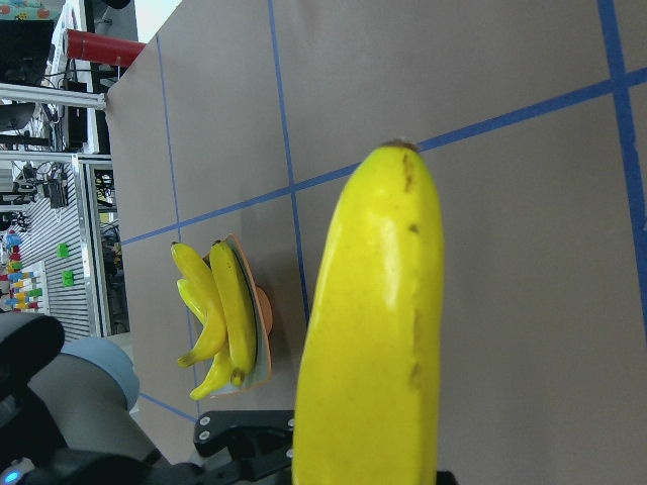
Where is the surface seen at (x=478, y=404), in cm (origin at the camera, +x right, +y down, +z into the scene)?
(14.5, 15.3, 43.6)

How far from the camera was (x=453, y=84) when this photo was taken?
43.1 cm

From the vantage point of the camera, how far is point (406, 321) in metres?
0.121

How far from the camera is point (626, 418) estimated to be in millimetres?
339

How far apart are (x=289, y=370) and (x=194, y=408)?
1.237 ft

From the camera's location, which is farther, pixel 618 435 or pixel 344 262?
pixel 618 435

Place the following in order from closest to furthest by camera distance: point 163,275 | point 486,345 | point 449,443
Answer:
point 486,345 → point 449,443 → point 163,275

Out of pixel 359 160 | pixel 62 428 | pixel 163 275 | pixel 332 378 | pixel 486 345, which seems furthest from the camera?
pixel 163 275

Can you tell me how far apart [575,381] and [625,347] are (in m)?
0.049

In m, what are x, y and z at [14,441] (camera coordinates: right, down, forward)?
(-0.146, 0.094, 0.218)

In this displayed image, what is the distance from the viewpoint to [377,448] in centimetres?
11.9

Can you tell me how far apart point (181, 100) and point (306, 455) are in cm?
87.1

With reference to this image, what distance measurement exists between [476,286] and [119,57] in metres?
1.061

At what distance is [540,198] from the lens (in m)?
0.377

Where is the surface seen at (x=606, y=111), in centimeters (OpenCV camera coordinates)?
(20.3, -9.3, 33.5)

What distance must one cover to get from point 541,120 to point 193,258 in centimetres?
51.2

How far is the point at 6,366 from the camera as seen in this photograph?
0.197 metres

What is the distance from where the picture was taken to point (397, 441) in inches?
4.63

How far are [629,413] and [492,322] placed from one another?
0.391 feet

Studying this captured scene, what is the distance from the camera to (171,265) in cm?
99.6

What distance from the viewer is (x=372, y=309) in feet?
0.406

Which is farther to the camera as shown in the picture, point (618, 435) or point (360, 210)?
point (618, 435)

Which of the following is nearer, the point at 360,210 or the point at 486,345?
the point at 360,210
